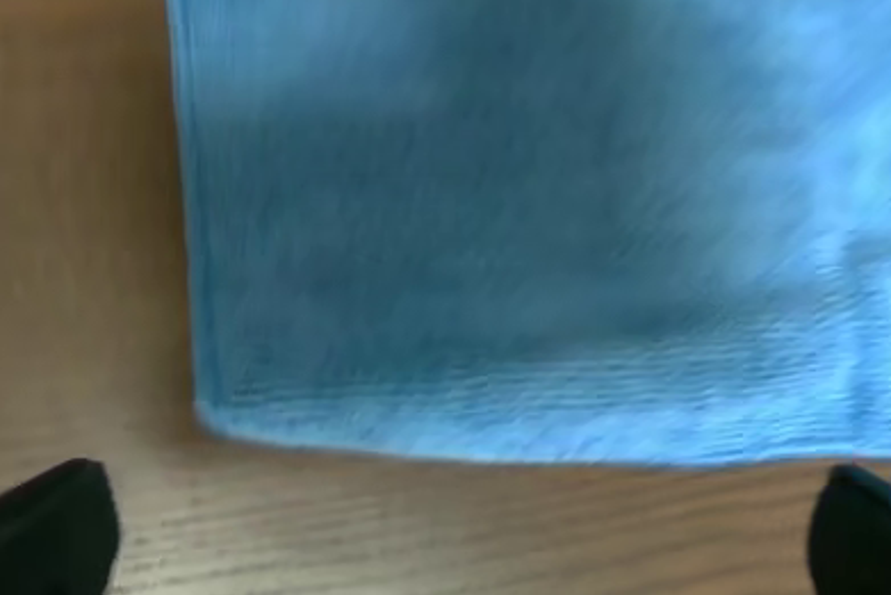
The three-part move needed to put the fingertips on the cloth located at column 636, row 149 is 1.6 in to the right, 0.7 in up and 3.5 in forward.
